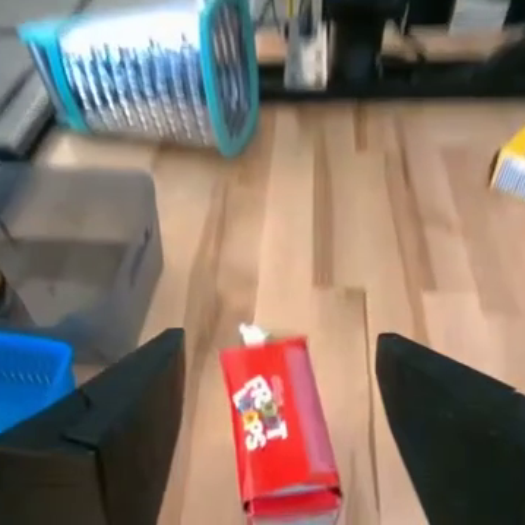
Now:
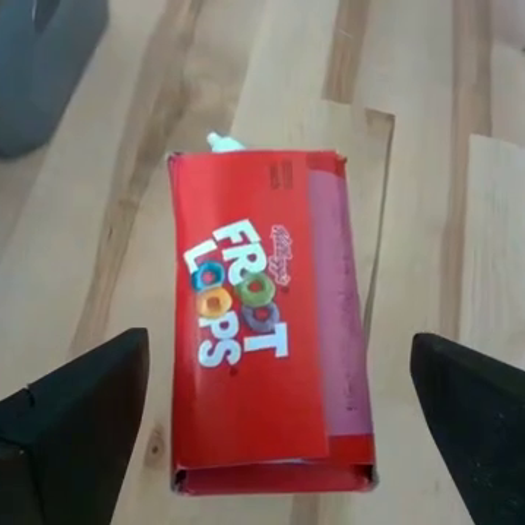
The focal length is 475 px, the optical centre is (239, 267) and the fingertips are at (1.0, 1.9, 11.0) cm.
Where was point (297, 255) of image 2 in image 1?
[286, 390]
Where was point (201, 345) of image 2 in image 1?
[246, 439]
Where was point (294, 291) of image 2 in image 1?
[286, 407]
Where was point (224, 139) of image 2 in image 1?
[250, 328]
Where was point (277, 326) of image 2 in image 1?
[280, 424]
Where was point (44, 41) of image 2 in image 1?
[134, 293]
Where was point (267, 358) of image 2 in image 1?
[278, 440]
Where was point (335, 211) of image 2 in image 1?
[303, 365]
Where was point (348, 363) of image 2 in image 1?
[318, 437]
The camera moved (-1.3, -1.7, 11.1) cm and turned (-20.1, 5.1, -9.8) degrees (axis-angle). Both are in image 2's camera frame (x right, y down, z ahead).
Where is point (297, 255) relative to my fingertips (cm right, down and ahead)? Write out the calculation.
In image 1: (286, 390)
Lens distortion: small
Corrected for the turn = (286, 390) rotated by (20.1, -5.1, 9.8) degrees = (236, 224)
Shift in x = 236 − 297 = -61 px
Pixels from centre = 236 − 239 = -3 px
Depth = (focal length × move right − pixels from centre × move ahead) ÷ shift = (475 × (-1.3) − (-3) × 11.1) ÷ (-61) = (-617.5 − (-33.3)) ÷ (-61) = -584.2 ÷ (-61) = 9.6 cm
Right of the camera = (x − centre x) × depth ÷ focal length = (297 − 239) × 9.6 ÷ 475 = 1.2 cm
Down from the camera = (y − centre y) × depth ÷ focal length = (255 − 267) × 9.6 ÷ 475 = -0.2 cm
From the fingertips = (right, down, depth) − fingertips = (1.2, -0.2, 9.6) − (1.0, 1.9, 11.0) = (0.2, -2.1, -1.4) cm
If I closed now, would that point be between the fingertips? no
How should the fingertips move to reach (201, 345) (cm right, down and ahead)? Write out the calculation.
In image 1: (246, 439)
Lens distortion: small
Corrected for the turn = (246, 439) rotated by (20.1, -5.1, 9.8) degrees = (190, 262)
Shift in y = 262 − 345 = -83 px
Pixels from centre = 262 − 267 = -5 px
Depth = (focal length × move down − pixels from centre × move ahead) ÷ shift = (475 × (-1.7) − (-5) × 11.1) ÷ (-83) = (-807.5 − (-55.5)) ÷ (-83) = -752 ÷ (-83) = 9.1 cm
Right of the camera = (x − centre x) × depth ÷ focal length = (201 − 239) × 9.1 ÷ 475 = -0.7 cm
Down from the camera = (y − centre y) × depth ÷ focal length = (345 − 267) × 9.1 ÷ 475 = 1.5 cm
From the fingertips = (right, down, depth) − fingertips = (-0.7, 1.5, 9.1) − (1.0, 1.9, 11.0) = (-1.7, -0.4, -1.9) cm
If I closed now, would that point be between the fingertips? maybe
